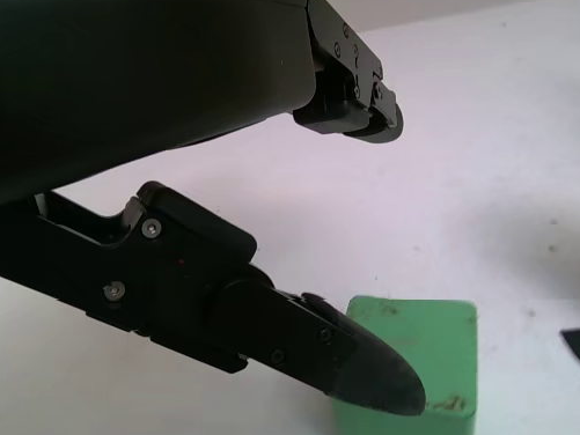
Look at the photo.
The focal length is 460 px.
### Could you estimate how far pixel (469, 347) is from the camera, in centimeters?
15.3 cm

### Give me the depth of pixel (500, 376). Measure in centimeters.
18.9 cm

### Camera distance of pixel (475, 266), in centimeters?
22.8 cm

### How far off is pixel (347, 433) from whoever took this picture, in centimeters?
16.2 cm

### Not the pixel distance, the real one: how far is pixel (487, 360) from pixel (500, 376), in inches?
0.3 in

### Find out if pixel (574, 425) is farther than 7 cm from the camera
yes

